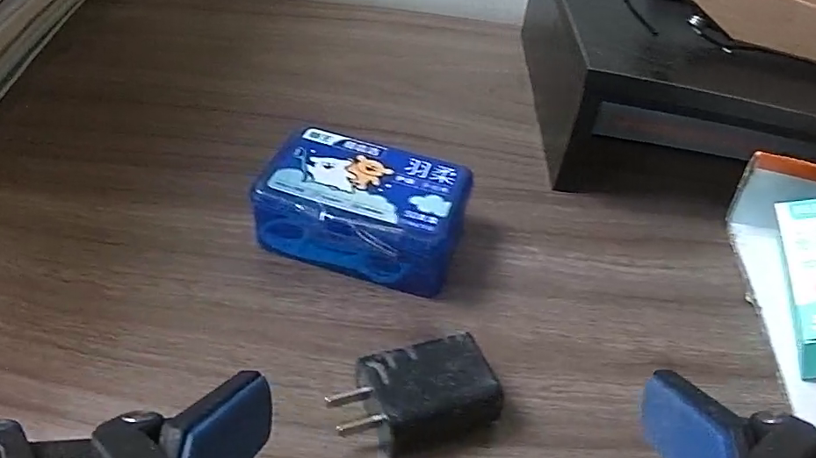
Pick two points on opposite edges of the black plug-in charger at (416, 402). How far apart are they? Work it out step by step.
Real size ≈ 3.8 cm
Endpoints: (399, 347), (431, 447)
Size in pixels = √((431 - 399)² + (447 - 347)²) = 105 px
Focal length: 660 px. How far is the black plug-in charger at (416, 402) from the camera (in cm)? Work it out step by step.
Distance = focal length × real size / size in pixels = 660 × 3.8 / 105 = 23.9 cm
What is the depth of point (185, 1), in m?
0.45
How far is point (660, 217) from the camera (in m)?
0.35
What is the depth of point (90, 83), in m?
0.36
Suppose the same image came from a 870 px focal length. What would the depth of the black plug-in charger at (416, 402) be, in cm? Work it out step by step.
Distance = focal length × real size / size in pixels = 870 × 3.8 / 105 = 31.5 cm
